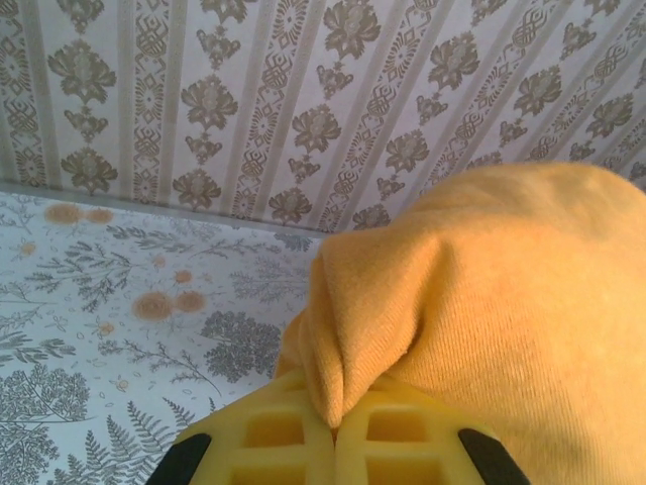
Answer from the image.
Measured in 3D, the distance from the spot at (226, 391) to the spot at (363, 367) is 0.37 m.
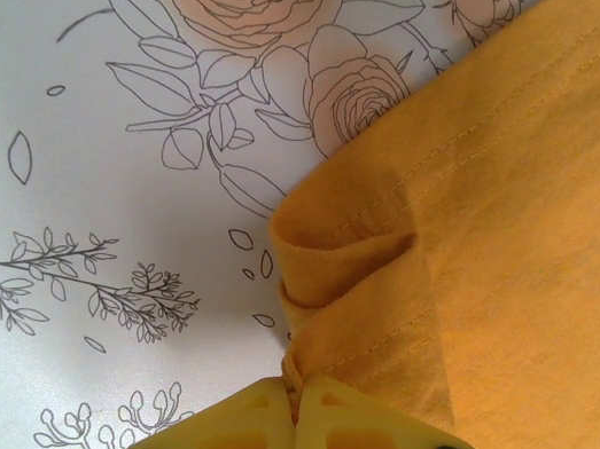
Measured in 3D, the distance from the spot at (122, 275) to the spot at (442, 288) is 0.08 m.
